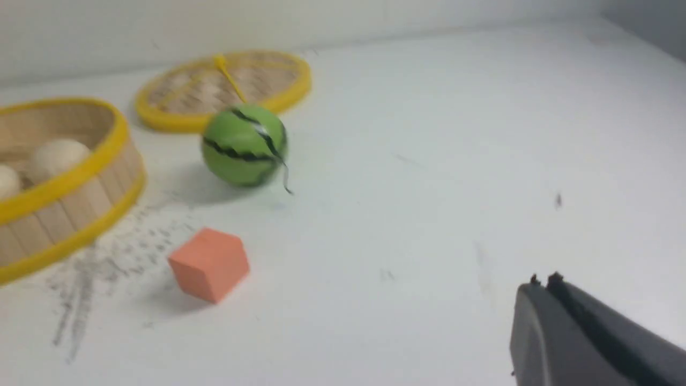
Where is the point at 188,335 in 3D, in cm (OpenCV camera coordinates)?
(-10.6, 8.6, 31.5)

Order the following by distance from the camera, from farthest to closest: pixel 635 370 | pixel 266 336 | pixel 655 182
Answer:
pixel 655 182 → pixel 266 336 → pixel 635 370

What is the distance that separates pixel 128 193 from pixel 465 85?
1.239 feet

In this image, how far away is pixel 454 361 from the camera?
276 millimetres

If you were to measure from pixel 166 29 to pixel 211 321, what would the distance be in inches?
21.46

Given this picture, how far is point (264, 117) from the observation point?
16.31 inches

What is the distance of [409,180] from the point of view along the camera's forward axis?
1.394 ft

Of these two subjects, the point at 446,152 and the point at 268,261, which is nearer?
the point at 268,261

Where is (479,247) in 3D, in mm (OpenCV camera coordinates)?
(91, 33, 348)

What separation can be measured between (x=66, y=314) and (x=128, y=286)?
0.142 feet

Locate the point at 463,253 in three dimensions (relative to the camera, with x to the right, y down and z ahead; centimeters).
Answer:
(7.8, 3.7, 34.5)

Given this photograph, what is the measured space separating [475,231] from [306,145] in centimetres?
21.0

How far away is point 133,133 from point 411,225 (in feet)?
1.194

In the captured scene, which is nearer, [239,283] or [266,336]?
[266,336]

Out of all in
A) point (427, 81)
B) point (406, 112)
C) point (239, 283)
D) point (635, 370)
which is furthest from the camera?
point (427, 81)

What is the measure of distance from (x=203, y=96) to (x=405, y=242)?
32.7cm

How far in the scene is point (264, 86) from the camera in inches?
22.31

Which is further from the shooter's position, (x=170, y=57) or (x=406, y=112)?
(x=170, y=57)

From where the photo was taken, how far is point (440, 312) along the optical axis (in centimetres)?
30.6

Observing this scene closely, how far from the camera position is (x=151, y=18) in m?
0.706

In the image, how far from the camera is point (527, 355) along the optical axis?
0.088m

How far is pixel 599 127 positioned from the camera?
1.501 feet

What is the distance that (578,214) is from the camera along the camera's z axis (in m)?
0.364
